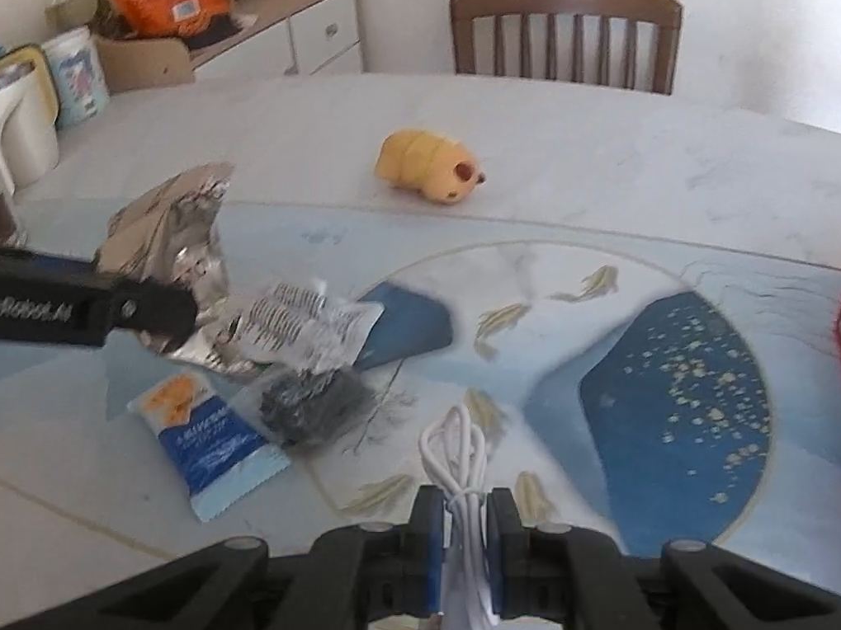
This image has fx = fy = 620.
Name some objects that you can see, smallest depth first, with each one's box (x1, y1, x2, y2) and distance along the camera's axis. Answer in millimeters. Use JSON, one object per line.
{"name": "silver foil bag", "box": [97, 163, 259, 380], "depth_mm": 209}
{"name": "white printed packet", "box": [130, 371, 289, 522], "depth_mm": 268}
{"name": "white printed packet", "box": [214, 280, 384, 374], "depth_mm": 324}
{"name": "yellow toy", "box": [375, 129, 485, 205], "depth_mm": 417}

